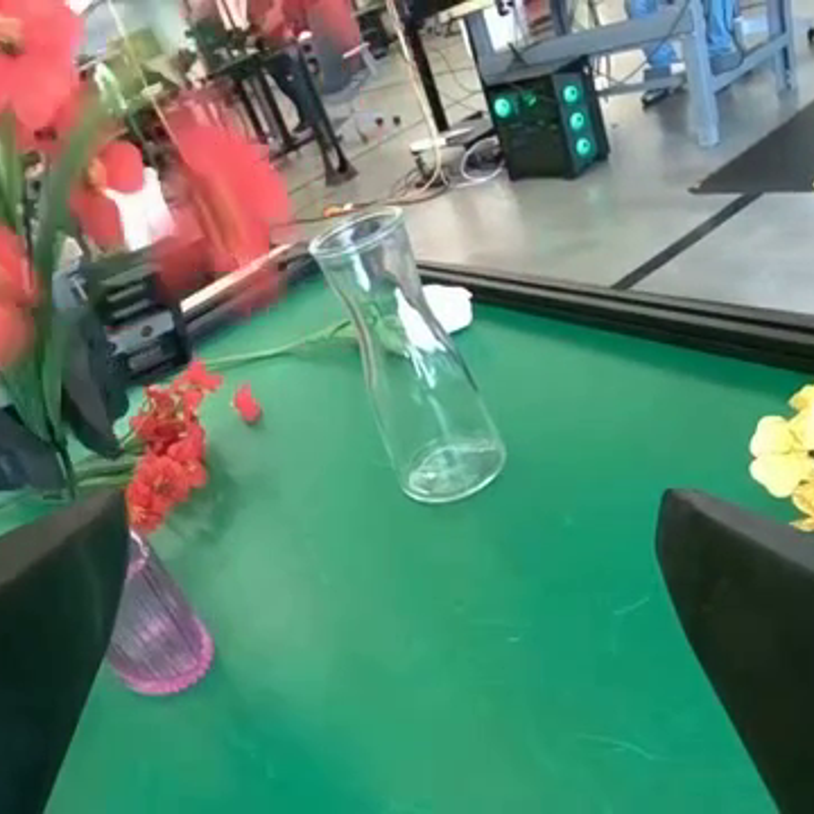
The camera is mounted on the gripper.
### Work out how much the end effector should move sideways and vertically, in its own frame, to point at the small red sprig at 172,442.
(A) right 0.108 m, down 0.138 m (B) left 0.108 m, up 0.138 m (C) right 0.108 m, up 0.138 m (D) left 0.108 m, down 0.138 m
(D)

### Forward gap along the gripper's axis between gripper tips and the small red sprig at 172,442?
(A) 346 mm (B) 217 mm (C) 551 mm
(A)

